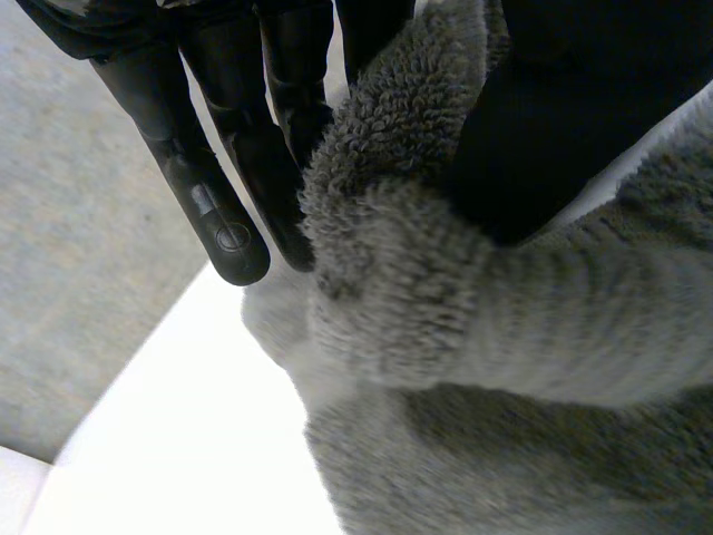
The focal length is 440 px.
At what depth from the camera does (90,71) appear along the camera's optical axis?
20.93 inches

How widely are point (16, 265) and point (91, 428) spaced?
227mm

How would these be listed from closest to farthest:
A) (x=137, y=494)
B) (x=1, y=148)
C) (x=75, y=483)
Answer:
(x=137, y=494) → (x=75, y=483) → (x=1, y=148)

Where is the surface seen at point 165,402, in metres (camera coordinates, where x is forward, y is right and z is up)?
(0.368, -0.162, -0.111)

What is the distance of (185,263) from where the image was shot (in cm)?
62.5

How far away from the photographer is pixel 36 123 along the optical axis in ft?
1.716

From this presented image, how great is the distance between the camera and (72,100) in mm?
532

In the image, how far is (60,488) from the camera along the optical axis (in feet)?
1.528

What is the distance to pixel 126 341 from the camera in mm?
619

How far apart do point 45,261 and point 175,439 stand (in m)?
0.399

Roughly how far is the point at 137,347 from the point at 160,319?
5.2 cm

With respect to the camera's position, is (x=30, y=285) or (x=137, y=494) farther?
(x=30, y=285)

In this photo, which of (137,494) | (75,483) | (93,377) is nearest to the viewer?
(137,494)

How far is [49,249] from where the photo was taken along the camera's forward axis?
558 millimetres

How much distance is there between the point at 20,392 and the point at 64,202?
0.873 ft

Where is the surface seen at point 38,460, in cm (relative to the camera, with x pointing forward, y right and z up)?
(59.2, -43.6, -25.9)

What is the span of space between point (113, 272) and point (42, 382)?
17.9cm

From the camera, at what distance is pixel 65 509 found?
0.397 m

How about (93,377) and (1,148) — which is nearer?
(1,148)

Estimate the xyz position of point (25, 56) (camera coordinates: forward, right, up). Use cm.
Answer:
(50.5, -38.7, 25.0)

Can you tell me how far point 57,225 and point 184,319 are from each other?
220 mm

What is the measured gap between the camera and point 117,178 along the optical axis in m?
0.569
